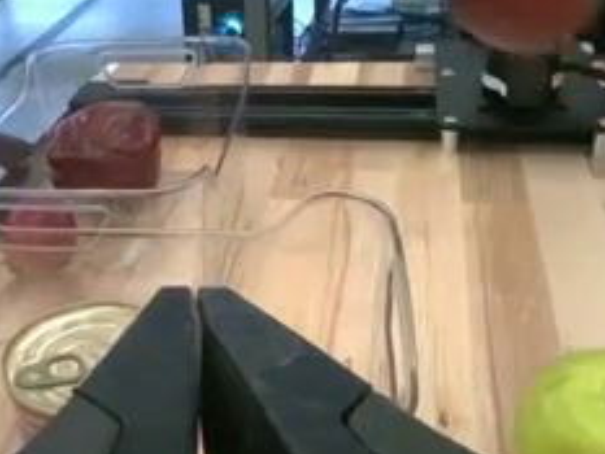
does the surface at <408, 268> sit further than 26 cm away from the lens
Yes or no? Answer: Yes
From the camera's point of view, which is nearer: the surface at <479, 79> or the surface at <216, 14>? Reply in plain English. Answer: Between the surface at <216, 14> and the surface at <479, 79>, the nearer to the camera turns out to be the surface at <479, 79>.
What's the depth to the surface at <188, 151>? Reply in plain English. Answer: In this image, the depth of the surface at <188, 151> is roughly 68.8 cm.
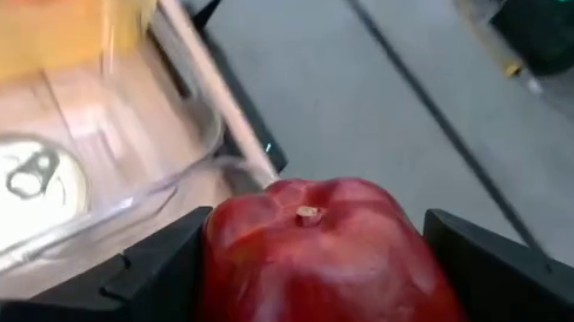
does the surface at <324, 283> sit further than 10 cm away from the lens
Yes or no? Answer: No
From the camera's point of view, which is nearer: the surface at <482, 75> or the red apple @ <313, 268>? Reply in plain English. Answer: Between the red apple @ <313, 268> and the surface at <482, 75>, the nearer to the camera turns out to be the red apple @ <313, 268>.
What's the depth to the surface at <39, 26>? Reply in plain English. Answer: In this image, the depth of the surface at <39, 26> is roughly 26.7 cm.
